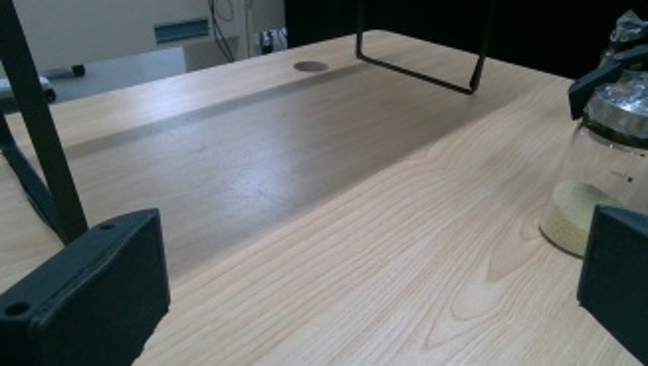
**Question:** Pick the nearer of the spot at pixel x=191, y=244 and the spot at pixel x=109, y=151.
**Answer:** Going with the spot at pixel x=191, y=244.

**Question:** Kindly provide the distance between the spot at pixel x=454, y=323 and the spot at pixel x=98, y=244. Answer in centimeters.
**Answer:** 23.6 cm or so.

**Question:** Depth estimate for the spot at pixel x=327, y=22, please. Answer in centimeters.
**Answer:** Depth: 160.9 cm.

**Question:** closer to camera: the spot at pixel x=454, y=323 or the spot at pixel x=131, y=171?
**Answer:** That would be the spot at pixel x=454, y=323.

